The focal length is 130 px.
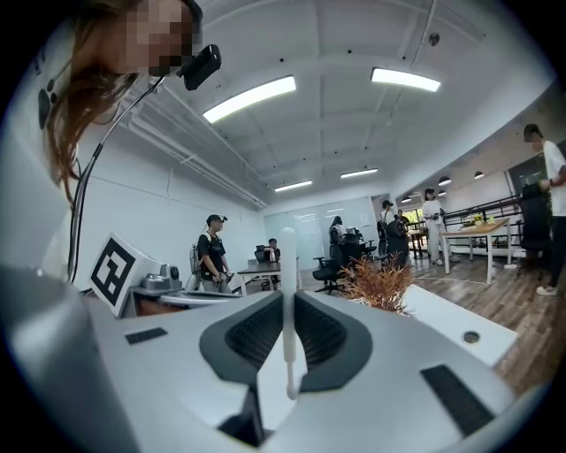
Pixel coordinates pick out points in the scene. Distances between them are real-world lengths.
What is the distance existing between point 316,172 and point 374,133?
2.39 m

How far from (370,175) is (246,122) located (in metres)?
4.81

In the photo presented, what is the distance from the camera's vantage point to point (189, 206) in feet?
7.77

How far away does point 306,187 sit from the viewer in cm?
519.4

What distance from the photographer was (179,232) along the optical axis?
209.4 cm

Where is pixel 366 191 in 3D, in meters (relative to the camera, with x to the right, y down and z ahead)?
(3.144, -1.294, 4.668)

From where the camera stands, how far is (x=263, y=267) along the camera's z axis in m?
2.21

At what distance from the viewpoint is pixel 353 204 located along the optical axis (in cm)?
474.3

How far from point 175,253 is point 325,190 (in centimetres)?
501.9

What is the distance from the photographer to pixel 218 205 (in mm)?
3239

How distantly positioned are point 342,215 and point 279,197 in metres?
2.56

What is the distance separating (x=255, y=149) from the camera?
3.33 m

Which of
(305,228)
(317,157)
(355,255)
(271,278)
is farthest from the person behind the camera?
(305,228)

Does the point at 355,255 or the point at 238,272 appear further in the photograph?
the point at 238,272

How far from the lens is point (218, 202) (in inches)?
128.26

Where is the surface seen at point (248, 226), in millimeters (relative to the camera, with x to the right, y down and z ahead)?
(-1299, 76, 4493)

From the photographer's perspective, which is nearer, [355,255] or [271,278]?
[355,255]
